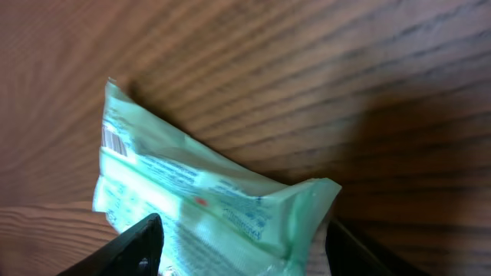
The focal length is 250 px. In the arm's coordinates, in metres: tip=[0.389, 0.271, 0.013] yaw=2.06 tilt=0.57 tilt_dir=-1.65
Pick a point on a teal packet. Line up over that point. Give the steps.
Teal packet: pixel (241, 218)
Going straight down, the gripper lands at: (246, 225)
Offset right in the picture ≈ -0.002 m
Offset up in the picture ≈ 0.002 m
Picture right, in the arm's axes = (cos(yaw), sin(yaw)) = (cos(2.06), sin(2.06)) = (-0.470, 0.883)
Picture up, in the arm's axes = (-sin(yaw), cos(yaw)) = (-0.883, -0.470)
Move = offset right × picture right + offset up × picture up = -0.002 × (-0.470, 0.883) + 0.002 × (-0.883, -0.470) = (-0.001, -0.003) m
Target = tip + move = (0.389, 0.271) + (-0.001, -0.003) = (0.388, 0.268) m
Length of the move = √((-0.001)² + (-0.003)²) = 0.003 m
Lined up before moving (within 0.02 m)? 0.003 < 0.02, so yes
